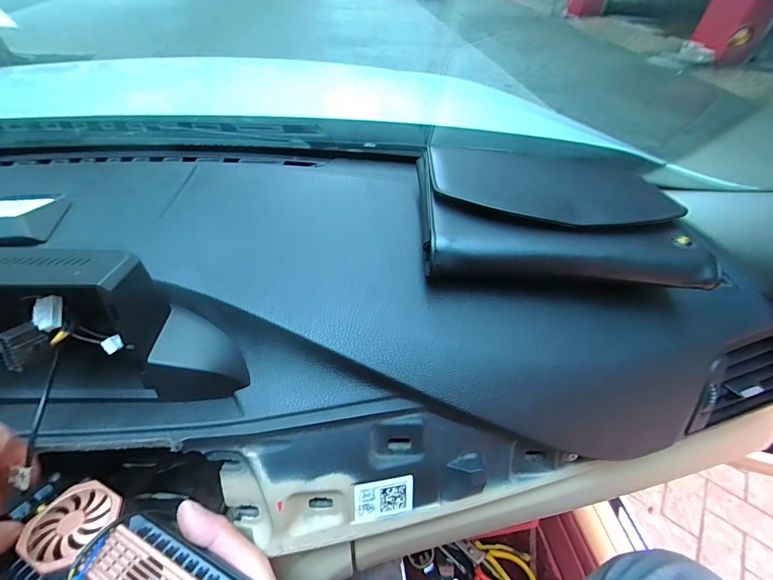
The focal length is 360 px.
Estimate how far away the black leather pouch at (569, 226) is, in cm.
33.4
